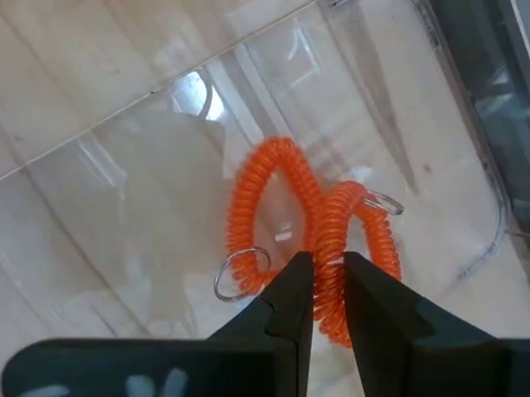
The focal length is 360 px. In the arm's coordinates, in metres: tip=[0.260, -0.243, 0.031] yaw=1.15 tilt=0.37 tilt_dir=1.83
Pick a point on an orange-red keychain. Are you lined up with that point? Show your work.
Orange-red keychain: pixel (331, 236)
Where the gripper would land: (290, 232)
Offset right in the image ≈ 0.001 m
Offset up in the image ≈ 0.008 m
Image right, in the arm's axes = (cos(yaw), sin(yaw)) = (cos(1.15), sin(1.15)) = (0.408, 0.913)
Image up, in the arm's axes = (-sin(yaw), cos(yaw)) = (-0.913, 0.408)
Move = offset right × image right + offset up × image up = 0.001 × (0.408, 0.913) + 0.008 × (-0.913, 0.408) = (-0.007, 0.004) m
Target = tip + move = (0.260, -0.243) + (-0.007, 0.004) = (0.253, -0.239) m
Length of the move = √((-0.007)² + 0.004²) = 0.008 m
Lined up (within 0.02 m)? 0.008 < 0.02, so yes
